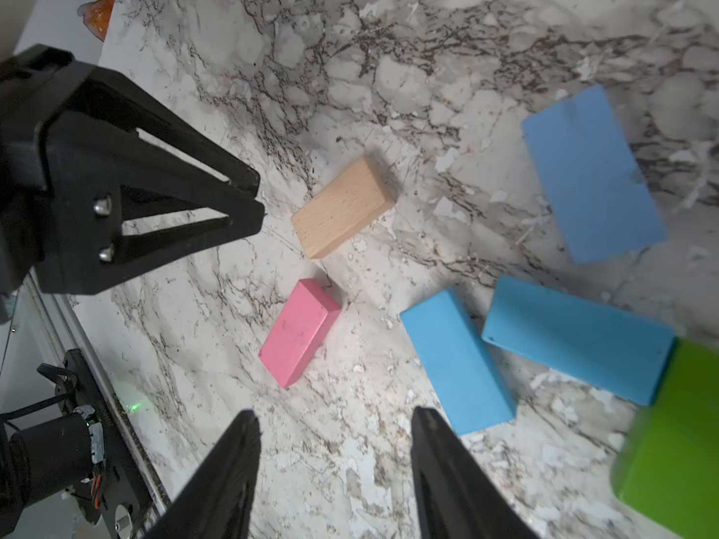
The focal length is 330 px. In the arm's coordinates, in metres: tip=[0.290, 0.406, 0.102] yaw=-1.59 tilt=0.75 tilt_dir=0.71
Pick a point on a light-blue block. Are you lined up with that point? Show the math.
Light-blue block: pixel (473, 393)
Going straight down, the gripper lands at: (416, 364)
Error right in the picture ≈ 0.026 m
Error up in the picture ≈ -0.007 m
Picture right, in the arm's axes = (cos(yaw), sin(yaw)) = (cos(-1.59), sin(-1.59)) = (-0.019, -1.000)
Picture up, in the arm's axes = (-sin(yaw), cos(yaw)) = (1.000, -0.019)
Move = error right × picture right + error up × picture up = 0.026 × (-0.019, -1.000) + (-0.007) × (1.000, -0.019) = (-0.007, -0.026) m
Target = tip + move = (0.290, 0.406) + (-0.007, -0.026) = (0.283, 0.380) m
Length of the move = √((-0.007)² + (-0.026)²) = 0.027 m
Lined up (within 0.02 m)? 0.027 ≥ 0.02, so no
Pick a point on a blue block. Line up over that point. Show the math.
Blue block: pixel (600, 200)
Going straight down, the gripper lands at: (416, 364)
Error right in the picture ≈ 0.074 m
Error up in the picture ≈ 0.069 m
Picture right, in the arm's axes = (cos(yaw), sin(yaw)) = (cos(-1.59), sin(-1.59)) = (-0.019, -1.000)
Picture up, in the arm's axes = (-sin(yaw), cos(yaw)) = (1.000, -0.019)
Move = error right × picture right + error up × picture up = 0.074 × (-0.019, -1.000) + 0.069 × (1.000, -0.019) = (0.068, -0.075) m
Target = tip + move = (0.290, 0.406) + (0.068, -0.075) = (0.358, 0.331) m
Length of the move = √(0.068² + (-0.075)²) = 0.101 m
Lined up already (within 0.02 m)? 0.101 ≥ 0.02, so no
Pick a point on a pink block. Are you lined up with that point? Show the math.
Pink block: pixel (311, 310)
Going straight down, the gripper lands at: (416, 364)
Error right in the picture ≈ -0.063 m
Error up in the picture ≈ 0.022 m
Picture right, in the arm's axes = (cos(yaw), sin(yaw)) = (cos(-1.59), sin(-1.59)) = (-0.019, -1.000)
Picture up, in the arm's axes = (-sin(yaw), cos(yaw)) = (1.000, -0.019)
Move = error right × picture right + error up × picture up = -0.063 × (-0.019, -1.000) + 0.022 × (1.000, -0.019) = (0.023, 0.063) m
Target = tip + move = (0.290, 0.406) + (0.023, 0.063) = (0.313, 0.469) m
Length of the move = √(0.023² + 0.063²) = 0.067 m
Lined up (within 0.02 m)? 0.067 ≥ 0.02, so no
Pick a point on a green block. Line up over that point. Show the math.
Green block: pixel (695, 464)
Going straight down, the gripper lands at: (416, 364)
Error right in the picture ≈ 0.095 m
Error up in the picture ≈ -0.016 m
Picture right, in the arm's axes = (cos(yaw), sin(yaw)) = (cos(-1.59), sin(-1.59)) = (-0.019, -1.000)
Picture up, in the arm's axes = (-sin(yaw), cos(yaw)) = (1.000, -0.019)
Move = error right × picture right + error up × picture up = 0.095 × (-0.019, -1.000) + (-0.016) × (1.000, -0.019) = (-0.018, -0.095) m
Target = tip + move = (0.290, 0.406) + (-0.018, -0.095) = (0.272, 0.311) m
Length of the move = √((-0.018)² + (-0.095)²) = 0.097 m
Lined up already (within 0.02 m)? 0.097 ≥ 0.02, so no
